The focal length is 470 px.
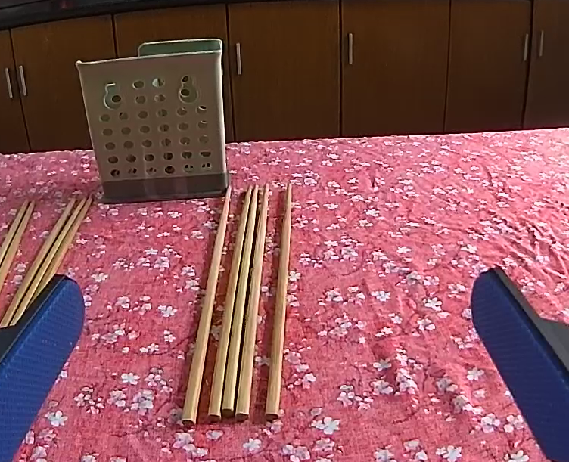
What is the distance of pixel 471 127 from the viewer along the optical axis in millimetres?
1709

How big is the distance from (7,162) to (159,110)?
0.896 ft

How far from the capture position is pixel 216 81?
1.277 feet

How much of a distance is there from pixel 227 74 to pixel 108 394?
1.375 meters

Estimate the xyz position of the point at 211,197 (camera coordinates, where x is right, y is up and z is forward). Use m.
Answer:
(-0.071, 0.032, 0.453)

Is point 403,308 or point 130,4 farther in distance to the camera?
point 130,4

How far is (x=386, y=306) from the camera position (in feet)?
1.022

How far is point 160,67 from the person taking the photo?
374mm

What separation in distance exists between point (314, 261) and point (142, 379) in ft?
0.528

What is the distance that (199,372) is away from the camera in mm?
261

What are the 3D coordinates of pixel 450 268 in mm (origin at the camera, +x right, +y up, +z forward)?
(125, -32, 341)

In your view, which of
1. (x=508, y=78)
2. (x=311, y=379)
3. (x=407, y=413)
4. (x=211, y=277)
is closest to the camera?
(x=407, y=413)

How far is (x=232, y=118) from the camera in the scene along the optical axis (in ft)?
5.118

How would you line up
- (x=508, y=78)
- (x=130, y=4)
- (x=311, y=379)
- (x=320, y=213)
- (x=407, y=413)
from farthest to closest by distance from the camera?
(x=508, y=78) > (x=130, y=4) > (x=320, y=213) > (x=311, y=379) > (x=407, y=413)

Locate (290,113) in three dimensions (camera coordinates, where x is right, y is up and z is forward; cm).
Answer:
(2.0, 40.6, 157.8)

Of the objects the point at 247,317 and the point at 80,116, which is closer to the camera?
the point at 247,317

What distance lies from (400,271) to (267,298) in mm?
101

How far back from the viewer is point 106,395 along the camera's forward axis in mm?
245

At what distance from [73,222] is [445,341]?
1.080ft

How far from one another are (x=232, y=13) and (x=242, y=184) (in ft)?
3.636

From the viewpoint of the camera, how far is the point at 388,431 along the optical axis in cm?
22.8

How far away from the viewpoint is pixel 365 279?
13.30 inches

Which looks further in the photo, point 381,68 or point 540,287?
point 381,68
